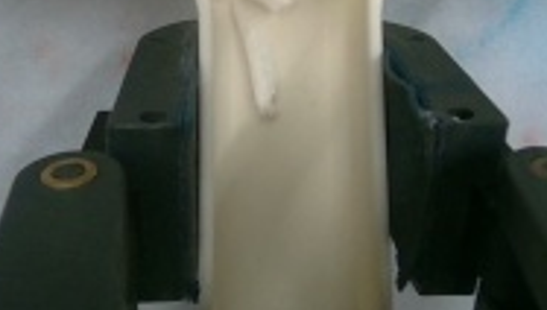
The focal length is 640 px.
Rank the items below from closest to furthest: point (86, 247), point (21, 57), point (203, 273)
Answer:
1. point (86, 247)
2. point (203, 273)
3. point (21, 57)

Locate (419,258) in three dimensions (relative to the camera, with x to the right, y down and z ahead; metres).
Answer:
(0.017, 0.012, 0.078)

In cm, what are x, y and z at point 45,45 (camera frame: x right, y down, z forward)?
(-3.8, -1.8, 10.2)

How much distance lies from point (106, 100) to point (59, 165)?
40 mm

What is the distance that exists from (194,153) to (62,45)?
41mm

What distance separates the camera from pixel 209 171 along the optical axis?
82 millimetres

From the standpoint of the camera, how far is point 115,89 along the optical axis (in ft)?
0.34

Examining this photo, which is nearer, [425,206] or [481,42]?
[425,206]

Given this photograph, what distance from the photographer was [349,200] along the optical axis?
3.67 inches

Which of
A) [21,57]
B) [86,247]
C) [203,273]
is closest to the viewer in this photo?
[86,247]

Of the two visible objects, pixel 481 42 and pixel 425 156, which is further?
pixel 481 42

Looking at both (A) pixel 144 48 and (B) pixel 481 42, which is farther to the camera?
(B) pixel 481 42

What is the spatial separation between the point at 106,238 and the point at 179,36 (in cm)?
3.9

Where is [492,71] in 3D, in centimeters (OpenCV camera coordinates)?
(3.8, -1.5, 11.1)

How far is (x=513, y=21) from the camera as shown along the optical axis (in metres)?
0.11

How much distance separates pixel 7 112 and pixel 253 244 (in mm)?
47

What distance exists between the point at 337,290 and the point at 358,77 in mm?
31

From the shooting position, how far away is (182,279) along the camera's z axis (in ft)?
0.24

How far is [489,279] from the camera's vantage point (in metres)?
0.07

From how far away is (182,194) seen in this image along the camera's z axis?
7.0 centimetres

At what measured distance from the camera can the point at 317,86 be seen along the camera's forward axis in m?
0.09

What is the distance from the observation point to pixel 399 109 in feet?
0.26
